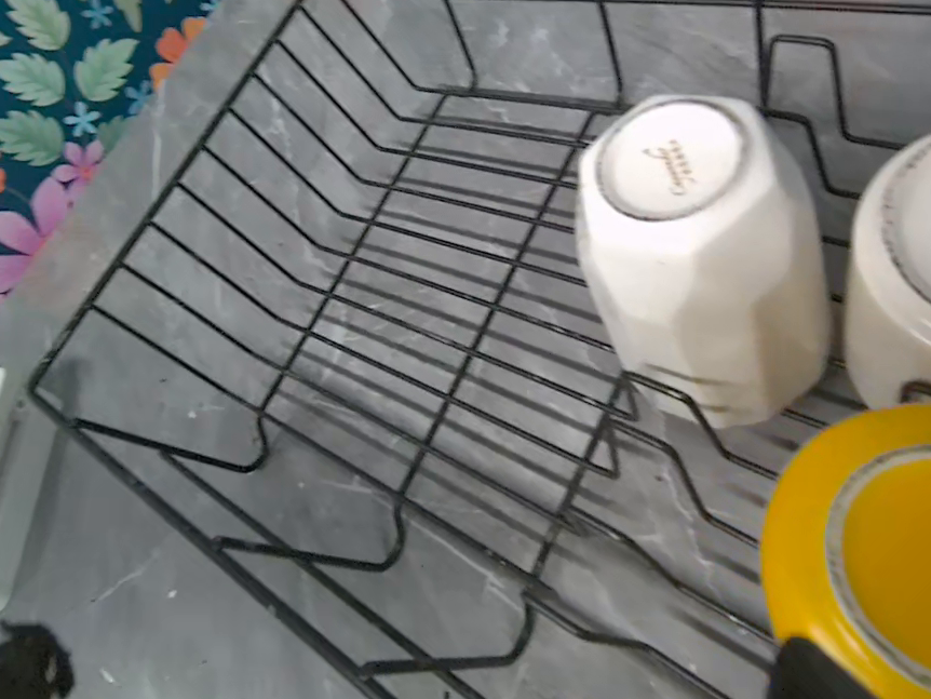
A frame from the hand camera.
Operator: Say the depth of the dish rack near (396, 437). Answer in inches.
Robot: about 15.2 in
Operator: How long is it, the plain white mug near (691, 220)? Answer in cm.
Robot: about 12.2 cm
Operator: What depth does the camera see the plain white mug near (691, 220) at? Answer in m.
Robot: about 0.217 m
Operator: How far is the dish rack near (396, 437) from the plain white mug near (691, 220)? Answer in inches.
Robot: about 8.5 in
